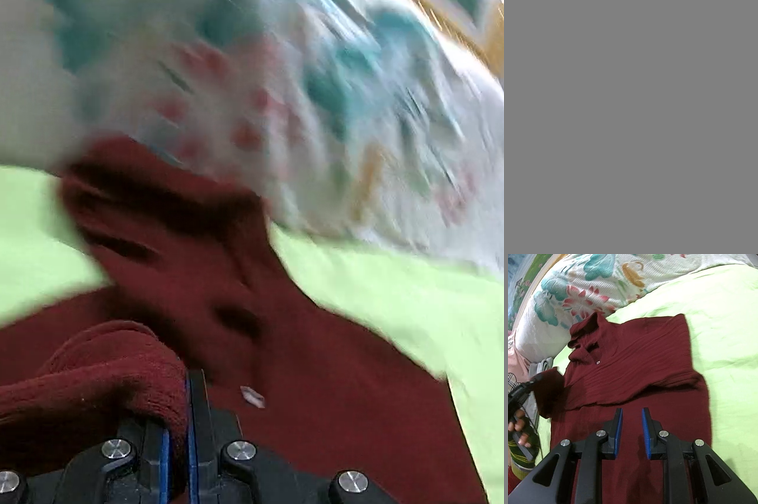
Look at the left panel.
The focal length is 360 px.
Prompt: I'm wondering how far the surface at 51,94 is from the surface at 286,202.
Response: 285 millimeters.

Prompt: What's the depth to the surface at 31,98?
Response: 294 millimeters.

Prompt: Does the surface at 30,486 lie farther from the camera than the surface at 34,55? Reply YES or NO.
Response: NO.

